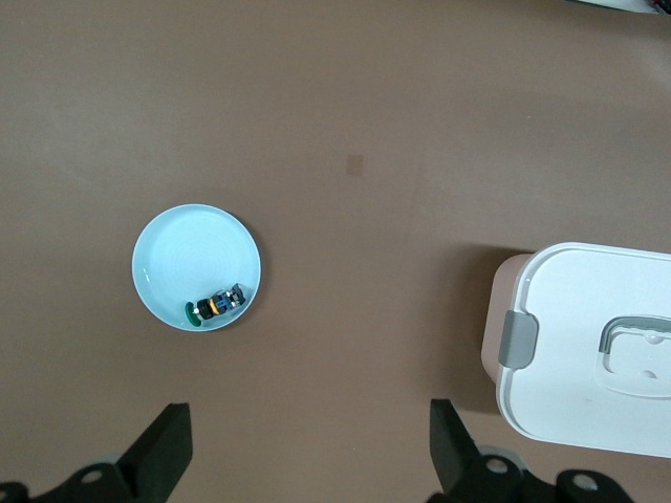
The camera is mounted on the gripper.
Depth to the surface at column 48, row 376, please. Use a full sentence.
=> The depth of the surface at column 48, row 376 is 61.2 cm.
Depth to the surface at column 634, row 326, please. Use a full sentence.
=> The depth of the surface at column 634, row 326 is 46.2 cm.
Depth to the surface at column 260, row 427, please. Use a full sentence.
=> The depth of the surface at column 260, row 427 is 62.3 cm.
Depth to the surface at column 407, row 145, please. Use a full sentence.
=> The depth of the surface at column 407, row 145 is 58.8 cm.
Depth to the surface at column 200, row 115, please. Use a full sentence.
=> The depth of the surface at column 200, row 115 is 58.1 cm.
